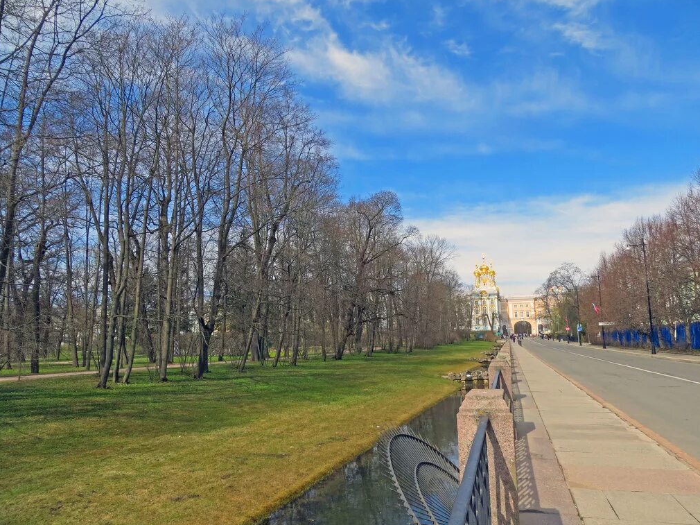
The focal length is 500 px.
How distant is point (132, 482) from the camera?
7.97 m

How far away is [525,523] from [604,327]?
7127cm

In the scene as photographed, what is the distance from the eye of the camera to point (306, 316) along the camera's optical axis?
36.4 meters

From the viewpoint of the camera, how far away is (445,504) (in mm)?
4999

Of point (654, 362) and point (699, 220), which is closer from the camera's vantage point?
point (654, 362)

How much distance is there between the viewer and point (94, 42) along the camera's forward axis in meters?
13.0

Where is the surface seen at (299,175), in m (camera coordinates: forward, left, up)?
(31.28, 3.20, 5.44)

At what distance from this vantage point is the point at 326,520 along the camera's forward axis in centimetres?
680

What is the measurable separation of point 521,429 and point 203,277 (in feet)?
60.9

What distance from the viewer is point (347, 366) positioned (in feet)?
107

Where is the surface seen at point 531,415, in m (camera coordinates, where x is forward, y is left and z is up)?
(11.48, -4.23, -3.55)

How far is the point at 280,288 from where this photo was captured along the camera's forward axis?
101 feet

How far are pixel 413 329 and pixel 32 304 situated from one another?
41888 millimetres

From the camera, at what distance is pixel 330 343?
44.4 m

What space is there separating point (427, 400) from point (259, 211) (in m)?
18.6

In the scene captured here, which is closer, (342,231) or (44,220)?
(44,220)

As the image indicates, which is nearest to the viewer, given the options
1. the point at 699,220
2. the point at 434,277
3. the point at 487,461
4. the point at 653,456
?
the point at 487,461

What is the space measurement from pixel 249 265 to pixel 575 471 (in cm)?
2541

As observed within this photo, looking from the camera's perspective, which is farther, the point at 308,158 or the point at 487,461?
the point at 308,158

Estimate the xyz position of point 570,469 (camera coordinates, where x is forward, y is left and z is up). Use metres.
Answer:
(6.67, -2.99, -2.80)

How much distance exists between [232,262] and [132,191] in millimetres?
10400

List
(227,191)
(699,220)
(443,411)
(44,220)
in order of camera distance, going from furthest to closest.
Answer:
(699,220) > (227,191) > (443,411) > (44,220)

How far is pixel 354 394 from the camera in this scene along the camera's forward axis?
18.7 m
